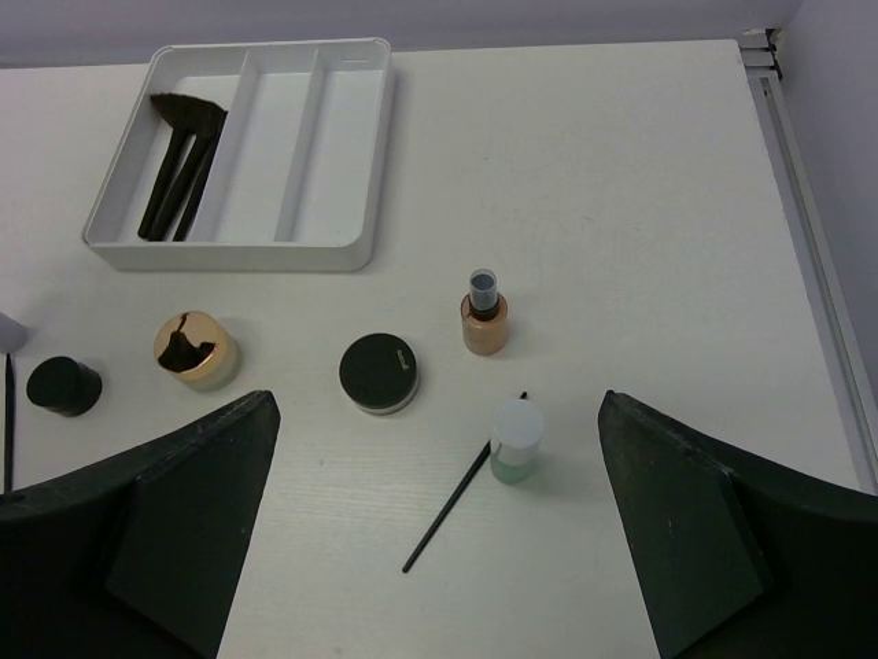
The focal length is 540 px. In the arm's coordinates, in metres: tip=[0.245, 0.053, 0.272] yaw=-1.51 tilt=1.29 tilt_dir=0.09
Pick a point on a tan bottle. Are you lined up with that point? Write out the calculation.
Tan bottle: at (483, 308)
Going straight down, the gripper lands at: (470, 514)
Error right in the picture ≈ 0.014 m
Error up in the picture ≈ 0.135 m
Picture right, in the arm's axes = (cos(yaw), sin(yaw)) = (cos(-1.51), sin(-1.51)) = (0.061, -0.998)
Picture up, in the arm's axes = (-sin(yaw), cos(yaw)) = (0.998, 0.061)
Move = error right × picture right + error up × picture up = 0.014 × (0.061, -0.998) + 0.135 × (0.998, 0.061) = (0.136, -0.006) m
New position = tip + move = (0.245, 0.053) + (0.136, -0.006) = (0.381, 0.047) m
Distance to move = √(0.136² + (-0.006)²) = 0.136 m
Lined up (within 0.02 m)? 0.136 ≥ 0.02, so no
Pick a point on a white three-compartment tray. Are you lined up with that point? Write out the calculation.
White three-compartment tray: at (294, 184)
Going straight down, the gripper lands at: (470, 514)
Error right in the picture ≈ -0.167 m
Error up in the picture ≈ 0.311 m
Picture right, in the arm's axes = (cos(yaw), sin(yaw)) = (cos(-1.51), sin(-1.51)) = (0.061, -0.998)
Picture up, in the arm's axes = (-sin(yaw), cos(yaw)) = (0.998, 0.061)
Move = error right × picture right + error up × picture up = -0.167 × (0.061, -0.998) + 0.311 × (0.998, 0.061) = (0.300, 0.186) m
New position = tip + move = (0.245, 0.053) + (0.300, 0.186) = (0.545, 0.239) m
Distance to move = √(0.300² + 0.186²) = 0.353 m
Lined up (within 0.02 m)? 0.353 ≥ 0.02, so no
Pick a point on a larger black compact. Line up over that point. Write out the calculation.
Larger black compact: at (379, 367)
Going straight down, the gripper lands at: (470, 514)
Error right in the picture ≈ -0.070 m
Error up in the picture ≈ 0.110 m
Picture right, in the arm's axes = (cos(yaw), sin(yaw)) = (cos(-1.51), sin(-1.51)) = (0.061, -0.998)
Picture up, in the arm's axes = (-sin(yaw), cos(yaw)) = (0.998, 0.061)
Move = error right × picture right + error up × picture up = -0.070 × (0.061, -0.998) + 0.110 × (0.998, 0.061) = (0.106, 0.077) m
New position = tip + move = (0.245, 0.053) + (0.106, 0.077) = (0.351, 0.130) m
Distance to move = √(0.106² + 0.077²) = 0.131 m
Already lined up (within 0.02 m)? 0.131 ≥ 0.02, so no
